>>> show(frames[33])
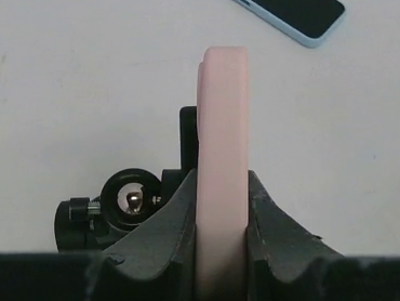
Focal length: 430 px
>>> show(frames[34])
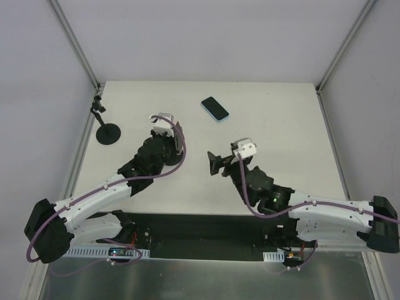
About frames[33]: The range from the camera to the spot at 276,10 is 44.5 centimeters.
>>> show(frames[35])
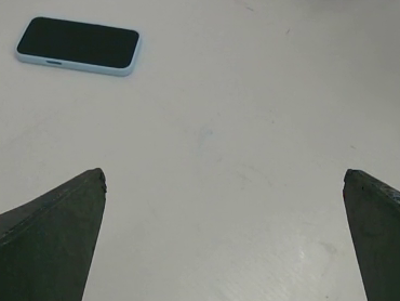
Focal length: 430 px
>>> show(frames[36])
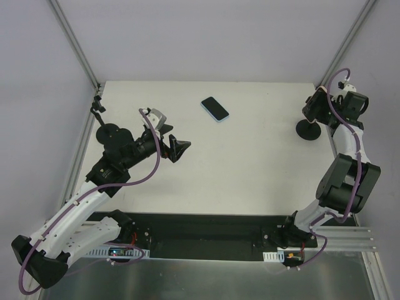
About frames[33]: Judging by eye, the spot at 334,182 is 37.3 centimeters from the camera.
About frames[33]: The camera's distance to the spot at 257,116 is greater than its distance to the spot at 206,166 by 30.0 centimeters.
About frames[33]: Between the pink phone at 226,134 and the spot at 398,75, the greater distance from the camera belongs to the spot at 398,75.
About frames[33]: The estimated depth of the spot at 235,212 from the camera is 9.7 centimeters.
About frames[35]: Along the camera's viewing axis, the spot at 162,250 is 43.2 centimeters out.
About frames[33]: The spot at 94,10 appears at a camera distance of 45.1 centimeters.
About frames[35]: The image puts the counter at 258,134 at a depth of 50.5 centimeters.
